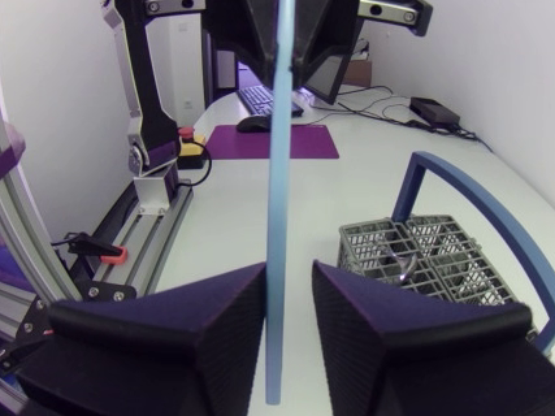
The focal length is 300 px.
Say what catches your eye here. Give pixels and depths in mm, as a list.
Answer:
- blue arched handle (502, 212): 156 mm
- basket (424, 250): 268 mm

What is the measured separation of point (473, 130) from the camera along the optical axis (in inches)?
34.83

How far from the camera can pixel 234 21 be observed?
11.9 cm

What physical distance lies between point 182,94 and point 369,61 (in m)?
1.774

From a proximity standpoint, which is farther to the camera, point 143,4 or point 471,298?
point 471,298

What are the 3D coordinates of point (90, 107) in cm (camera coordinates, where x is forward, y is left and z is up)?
(147.7, 116.2, 59.4)

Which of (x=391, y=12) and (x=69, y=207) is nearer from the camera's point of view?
(x=391, y=12)

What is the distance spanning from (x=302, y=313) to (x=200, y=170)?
1.416ft

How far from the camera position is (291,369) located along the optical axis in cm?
29.0

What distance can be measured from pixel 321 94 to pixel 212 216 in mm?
655

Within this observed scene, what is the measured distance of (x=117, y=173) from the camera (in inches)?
73.54

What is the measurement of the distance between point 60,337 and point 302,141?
79.5cm

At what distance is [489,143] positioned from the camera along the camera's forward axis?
2.636ft

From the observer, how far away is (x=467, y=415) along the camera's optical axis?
27 mm

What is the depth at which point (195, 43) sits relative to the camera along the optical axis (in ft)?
7.866

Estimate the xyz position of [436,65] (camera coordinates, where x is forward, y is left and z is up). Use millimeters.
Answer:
(1087, -714, 640)

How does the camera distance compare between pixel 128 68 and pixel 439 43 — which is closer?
pixel 128 68

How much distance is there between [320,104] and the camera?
1.118 metres
